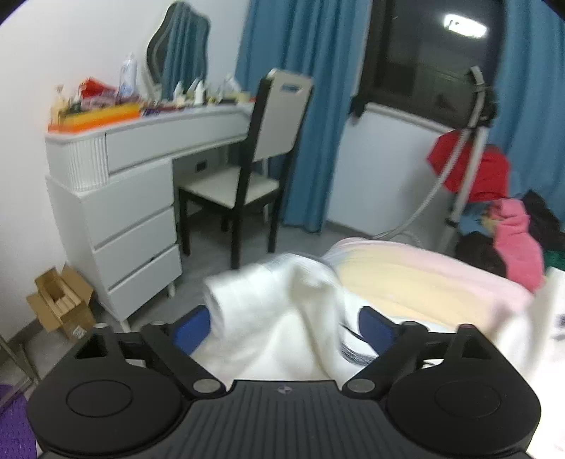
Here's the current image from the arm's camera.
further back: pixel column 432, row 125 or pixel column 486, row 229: Pixel column 432, row 125
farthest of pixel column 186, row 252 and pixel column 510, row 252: Pixel column 186, row 252
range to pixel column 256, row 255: 61.4 inches
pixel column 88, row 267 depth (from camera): 30.1 inches
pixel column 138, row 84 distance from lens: 36.4 inches
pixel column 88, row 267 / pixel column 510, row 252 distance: 70.8 inches
